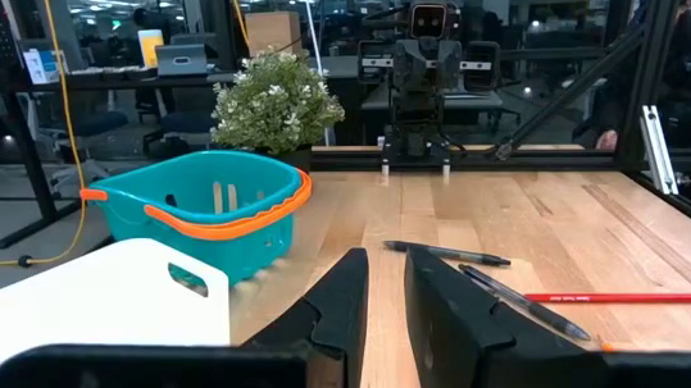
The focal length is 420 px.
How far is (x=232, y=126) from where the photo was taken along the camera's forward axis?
56.5 cm

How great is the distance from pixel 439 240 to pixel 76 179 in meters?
3.726

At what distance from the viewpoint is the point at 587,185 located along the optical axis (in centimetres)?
64.9

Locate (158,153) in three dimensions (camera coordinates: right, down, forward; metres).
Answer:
(-1.665, -0.365, 3.699)

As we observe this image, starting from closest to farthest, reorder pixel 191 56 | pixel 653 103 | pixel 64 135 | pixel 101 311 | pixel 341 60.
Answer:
1. pixel 101 311
2. pixel 653 103
3. pixel 341 60
4. pixel 191 56
5. pixel 64 135

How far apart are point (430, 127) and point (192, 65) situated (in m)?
1.636

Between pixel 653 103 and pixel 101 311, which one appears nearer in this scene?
pixel 101 311

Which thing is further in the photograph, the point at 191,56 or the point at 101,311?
the point at 191,56

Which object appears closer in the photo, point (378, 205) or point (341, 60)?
point (378, 205)

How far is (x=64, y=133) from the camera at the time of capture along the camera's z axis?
337.1cm

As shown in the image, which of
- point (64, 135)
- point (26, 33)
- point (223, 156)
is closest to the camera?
point (223, 156)

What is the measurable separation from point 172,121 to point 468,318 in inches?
143.59

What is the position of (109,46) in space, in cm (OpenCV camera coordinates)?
(-134.0, -83.7, 235.4)

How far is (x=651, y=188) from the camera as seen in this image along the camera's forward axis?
625 mm

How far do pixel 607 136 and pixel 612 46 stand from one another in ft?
0.505

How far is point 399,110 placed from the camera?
0.702m

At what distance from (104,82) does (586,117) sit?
2237 millimetres

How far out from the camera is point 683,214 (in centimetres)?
55.1

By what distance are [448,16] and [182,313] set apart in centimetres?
48.6

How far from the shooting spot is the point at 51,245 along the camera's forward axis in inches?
101.80

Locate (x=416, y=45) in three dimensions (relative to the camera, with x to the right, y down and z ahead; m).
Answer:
(0.094, -0.199, 0.554)

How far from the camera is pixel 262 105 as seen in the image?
55.7 cm

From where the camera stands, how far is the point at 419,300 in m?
0.088
